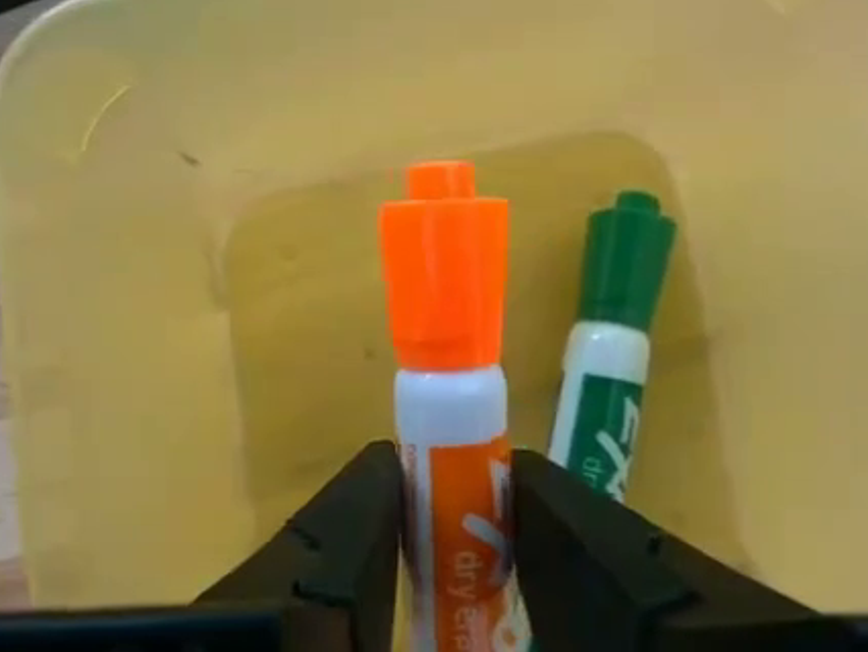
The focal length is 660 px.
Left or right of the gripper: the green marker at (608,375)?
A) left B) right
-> B)
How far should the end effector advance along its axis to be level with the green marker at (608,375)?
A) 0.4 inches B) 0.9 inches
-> B)
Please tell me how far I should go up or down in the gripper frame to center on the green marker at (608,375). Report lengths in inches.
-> 0.3 inches up
